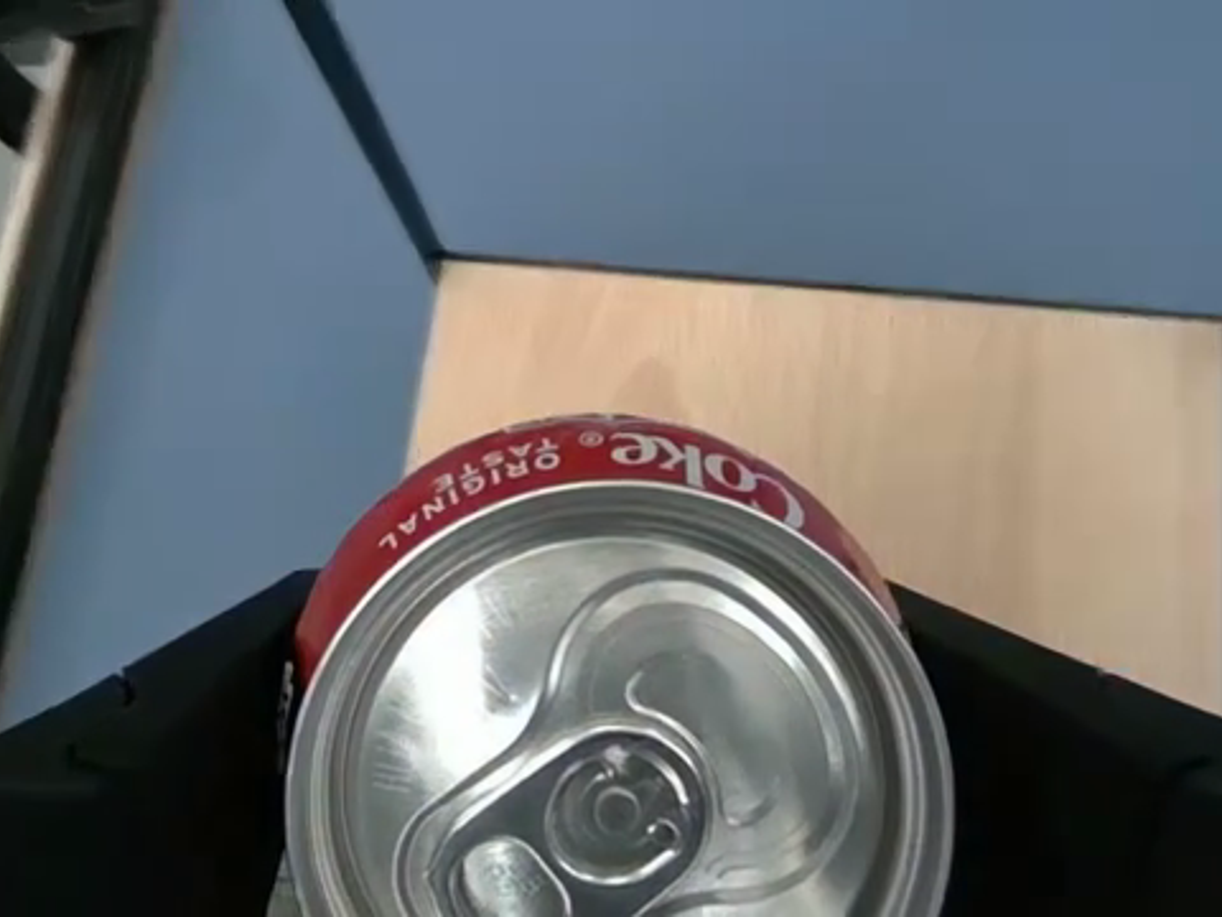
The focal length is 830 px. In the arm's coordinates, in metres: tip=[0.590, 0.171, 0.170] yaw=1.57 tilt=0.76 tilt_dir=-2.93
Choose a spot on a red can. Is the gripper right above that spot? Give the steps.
Red can: pixel (614, 699)
Spot straight below the gripper: (582, 609)
Gap right in the image ≈ 0.006 m
Gap up in the image ≈ -0.015 m
Image right, in the arm's axes = (cos(yaw), sin(yaw)) = (cos(1.57), sin(1.57)) = (0.001, 1.000)
Image up, in the arm's axes = (-sin(yaw), cos(yaw)) = (-1.000, 0.001)
Move = gap right × image right + gap up × image up = 0.006 × (0.001, 1.000) + (-0.015) × (-1.000, 0.001) = (0.015, 0.006) m
Target = tip + move = (0.590, 0.171) + (0.015, 0.006) = (0.605, 0.177) m
Distance to move = √(0.015² + 0.006²) = 0.016 m
Lined up (within 0.02 m)? 0.016 < 0.02, so yes
